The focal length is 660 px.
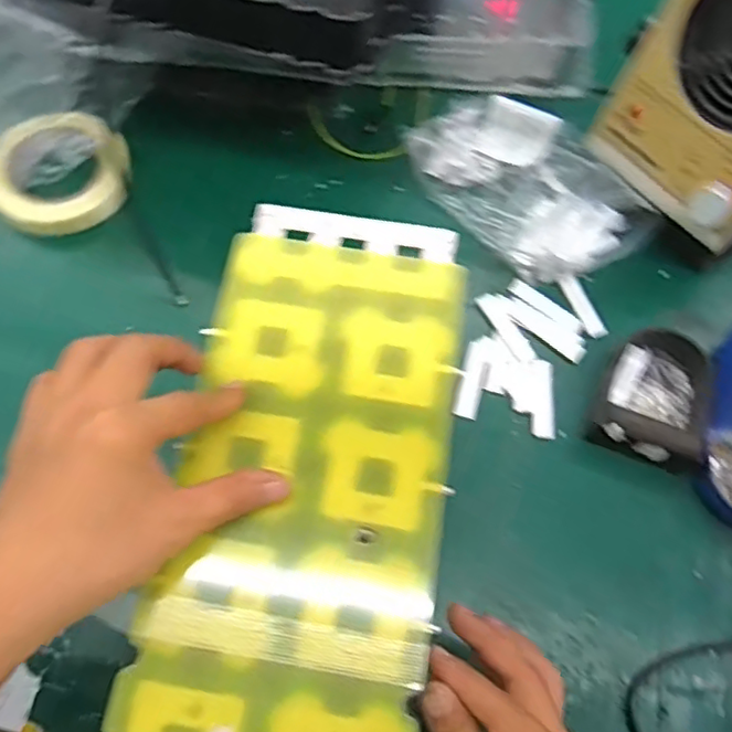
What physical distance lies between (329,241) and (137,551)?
0.21m

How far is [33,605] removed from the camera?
0.27 metres

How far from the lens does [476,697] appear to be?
32.0 centimetres

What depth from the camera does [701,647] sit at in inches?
17.68

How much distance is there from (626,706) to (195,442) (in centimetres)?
32.9

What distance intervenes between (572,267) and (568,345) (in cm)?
6.7

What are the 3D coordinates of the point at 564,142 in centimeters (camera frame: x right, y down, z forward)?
(17.3, -19.4, 58.9)

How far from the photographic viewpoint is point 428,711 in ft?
1.06

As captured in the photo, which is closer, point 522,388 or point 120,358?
point 120,358

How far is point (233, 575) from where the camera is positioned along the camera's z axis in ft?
1.03

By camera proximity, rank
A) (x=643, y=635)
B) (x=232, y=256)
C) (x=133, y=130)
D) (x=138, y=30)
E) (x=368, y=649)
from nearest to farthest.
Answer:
(x=368, y=649) < (x=232, y=256) < (x=643, y=635) < (x=138, y=30) < (x=133, y=130)

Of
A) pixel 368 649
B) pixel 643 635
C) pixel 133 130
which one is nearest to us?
pixel 368 649

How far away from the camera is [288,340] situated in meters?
0.37

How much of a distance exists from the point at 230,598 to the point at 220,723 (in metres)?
0.05

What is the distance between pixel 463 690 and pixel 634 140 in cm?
42.6

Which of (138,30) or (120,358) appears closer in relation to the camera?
(120,358)

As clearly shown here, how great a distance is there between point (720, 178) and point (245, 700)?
1.556 feet

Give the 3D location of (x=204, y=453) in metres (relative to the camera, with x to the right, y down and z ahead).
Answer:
(-0.085, 0.046, 0.342)

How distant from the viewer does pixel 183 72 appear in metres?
0.57

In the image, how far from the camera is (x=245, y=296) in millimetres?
382

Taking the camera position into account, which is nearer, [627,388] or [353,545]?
[353,545]

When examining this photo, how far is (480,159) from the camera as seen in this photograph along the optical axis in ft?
1.95

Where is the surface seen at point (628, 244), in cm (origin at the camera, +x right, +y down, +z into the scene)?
(21.6, -10.0, 55.7)
